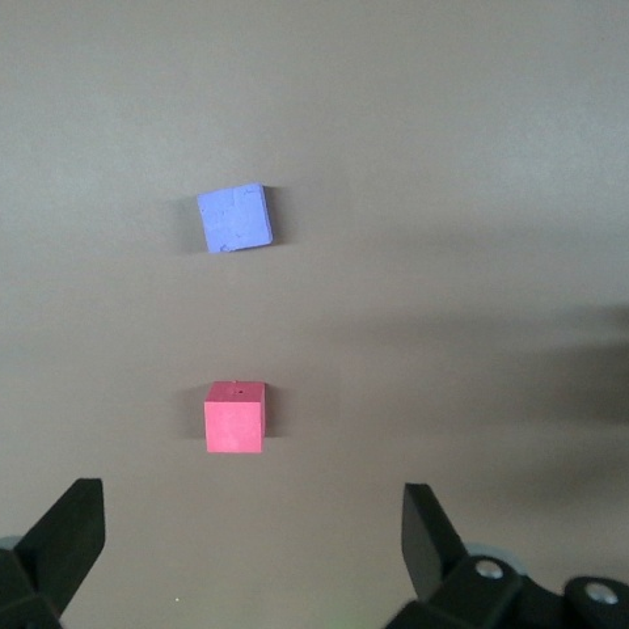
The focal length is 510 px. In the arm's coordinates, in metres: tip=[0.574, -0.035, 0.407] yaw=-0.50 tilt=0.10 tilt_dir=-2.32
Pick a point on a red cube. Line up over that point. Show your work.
Red cube: pixel (235, 417)
Going straight down, the gripper lands at: (285, 306)
Offset right in the picture ≈ -0.055 m
Offset up in the picture ≈ -0.108 m
Picture right, in the arm's axes = (cos(yaw), sin(yaw)) = (cos(-0.50), sin(-0.50)) = (0.878, -0.479)
Picture up, in the arm's axes = (-sin(yaw), cos(yaw)) = (0.479, 0.878)
Move = offset right · picture right + offset up · picture up = -0.055 · (0.878, -0.479) + (-0.108) · (0.479, 0.878) = (-0.100, -0.068) m
Goal = tip + move = (0.574, -0.035) + (-0.100, -0.068) = (0.474, -0.103) m
Length of the move = √((-0.100)² + (-0.068)²) = 0.121 m
Lined up before moving (within 0.02 m)? 0.121 ≥ 0.02, so no
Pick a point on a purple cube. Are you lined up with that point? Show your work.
Purple cube: pixel (235, 218)
Going straight down, the gripper lands at: (285, 306)
Offset right in the picture ≈ -0.046 m
Offset up in the picture ≈ 0.098 m
Picture right, in the arm's axes = (cos(yaw), sin(yaw)) = (cos(-0.50), sin(-0.50)) = (0.878, -0.479)
Picture up, in the arm's axes = (-sin(yaw), cos(yaw)) = (0.479, 0.878)
Move = offset right · picture right + offset up · picture up = -0.046 · (0.878, -0.479) + 0.098 · (0.479, 0.878) = (0.007, 0.108) m
Goal = tip + move = (0.574, -0.035) + (0.007, 0.108) = (0.581, 0.073) m
Length of the move = √(0.007² + 0.108²) = 0.108 m
Lined up (within 0.02 m)? 0.108 ≥ 0.02, so no
